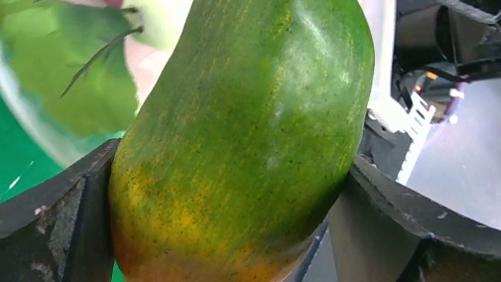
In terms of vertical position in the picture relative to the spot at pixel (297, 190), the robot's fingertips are further up.
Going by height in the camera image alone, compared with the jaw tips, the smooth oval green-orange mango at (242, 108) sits higher.
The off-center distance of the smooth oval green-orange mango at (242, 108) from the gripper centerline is 0.4 centimetres to the right.
